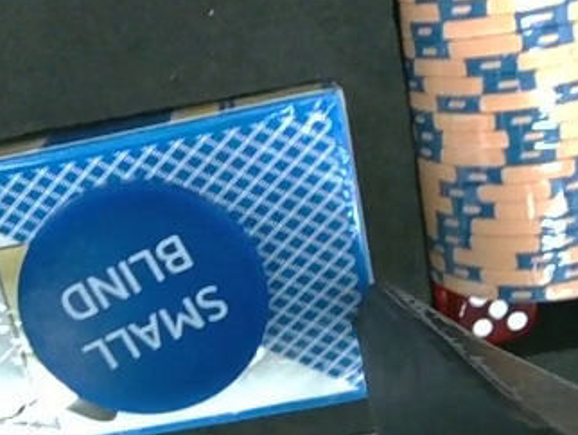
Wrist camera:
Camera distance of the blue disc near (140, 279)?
Looks like 0.15m.

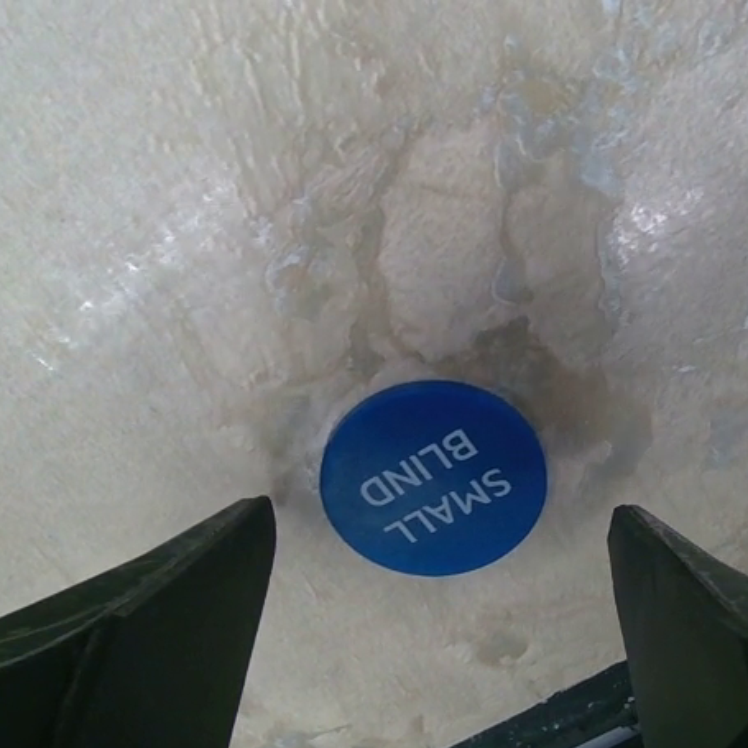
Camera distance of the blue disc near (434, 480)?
Looks like 0.15m.

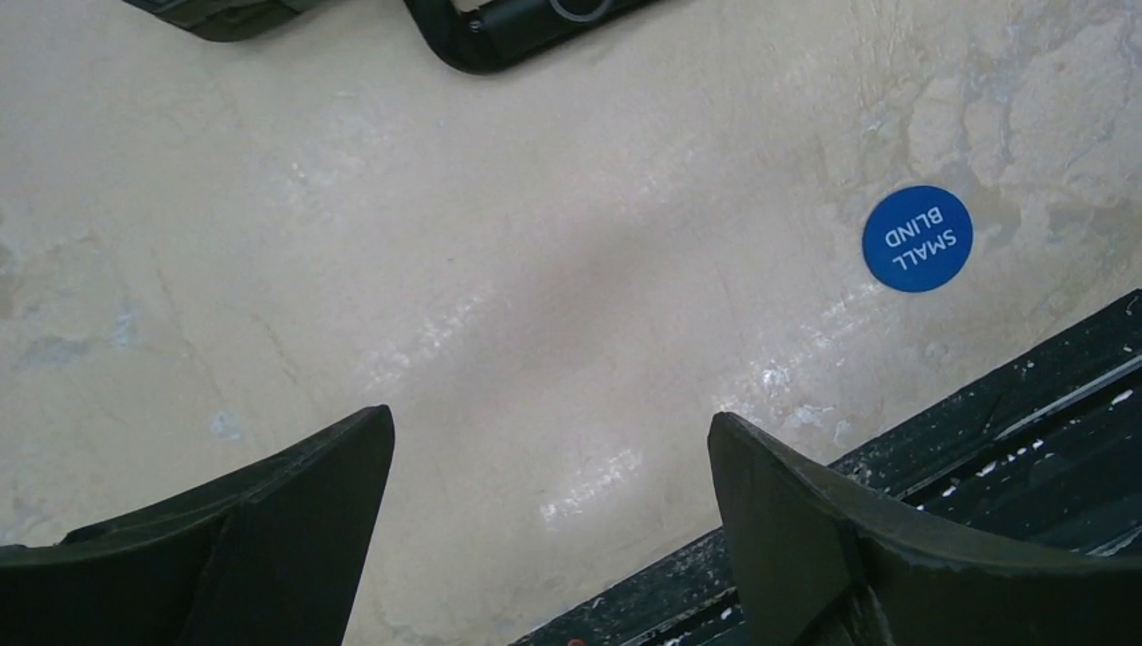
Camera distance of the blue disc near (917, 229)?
Looks like 0.27m.

